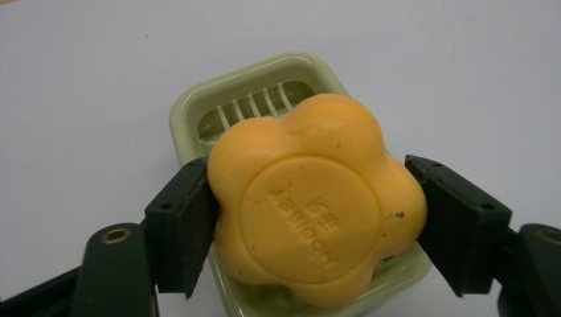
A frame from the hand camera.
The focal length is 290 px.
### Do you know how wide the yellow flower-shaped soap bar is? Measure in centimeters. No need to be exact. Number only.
5

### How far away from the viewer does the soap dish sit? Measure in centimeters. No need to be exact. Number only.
16

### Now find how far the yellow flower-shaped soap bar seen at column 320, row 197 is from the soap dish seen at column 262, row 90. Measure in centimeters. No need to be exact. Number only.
10

